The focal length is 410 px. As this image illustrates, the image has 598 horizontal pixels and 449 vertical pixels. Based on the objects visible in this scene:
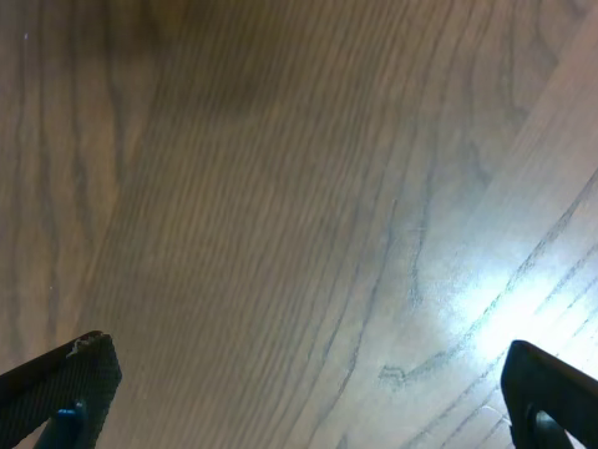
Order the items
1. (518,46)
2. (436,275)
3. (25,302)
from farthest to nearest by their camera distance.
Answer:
(25,302) > (436,275) > (518,46)

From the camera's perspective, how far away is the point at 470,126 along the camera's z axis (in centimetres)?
20.4

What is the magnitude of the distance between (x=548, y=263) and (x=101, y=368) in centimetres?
22.3

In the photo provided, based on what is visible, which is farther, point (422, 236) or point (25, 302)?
point (25, 302)

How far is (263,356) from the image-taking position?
0.807ft

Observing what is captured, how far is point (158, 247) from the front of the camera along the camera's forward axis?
0.763ft

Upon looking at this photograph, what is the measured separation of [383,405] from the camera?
0.819 ft

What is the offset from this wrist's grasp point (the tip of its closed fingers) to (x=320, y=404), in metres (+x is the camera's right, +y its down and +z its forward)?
(0.013, 0.078, 0.157)

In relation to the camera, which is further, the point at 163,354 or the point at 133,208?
the point at 163,354

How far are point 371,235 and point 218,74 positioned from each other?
11.7 cm

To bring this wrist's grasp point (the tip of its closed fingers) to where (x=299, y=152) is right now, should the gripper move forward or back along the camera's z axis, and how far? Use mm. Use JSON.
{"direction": "forward", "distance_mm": 118}

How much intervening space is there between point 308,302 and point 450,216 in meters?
0.09

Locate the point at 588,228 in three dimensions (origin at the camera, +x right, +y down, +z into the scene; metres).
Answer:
(0.155, 0.002, 0.212)

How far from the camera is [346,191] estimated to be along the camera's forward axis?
217 millimetres

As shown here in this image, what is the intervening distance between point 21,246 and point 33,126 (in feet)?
0.23

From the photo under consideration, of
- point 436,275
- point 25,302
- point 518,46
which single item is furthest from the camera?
point 25,302

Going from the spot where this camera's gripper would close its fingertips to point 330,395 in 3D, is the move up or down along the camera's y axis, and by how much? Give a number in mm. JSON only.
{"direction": "down", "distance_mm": 72}

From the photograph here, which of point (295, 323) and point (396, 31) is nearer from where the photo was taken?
point (396, 31)

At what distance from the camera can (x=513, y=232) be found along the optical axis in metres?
0.22

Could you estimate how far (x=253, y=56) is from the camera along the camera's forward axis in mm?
202

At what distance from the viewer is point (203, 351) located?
0.813 feet

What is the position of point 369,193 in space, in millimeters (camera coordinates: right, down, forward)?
(38, -16, 216)

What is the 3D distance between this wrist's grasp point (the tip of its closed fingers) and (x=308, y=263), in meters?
0.13

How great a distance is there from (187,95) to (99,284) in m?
0.12

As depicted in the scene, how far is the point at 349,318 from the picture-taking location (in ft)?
0.77

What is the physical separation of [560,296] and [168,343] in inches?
9.04

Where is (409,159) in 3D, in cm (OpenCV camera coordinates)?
(5.8, -3.4, 21.0)
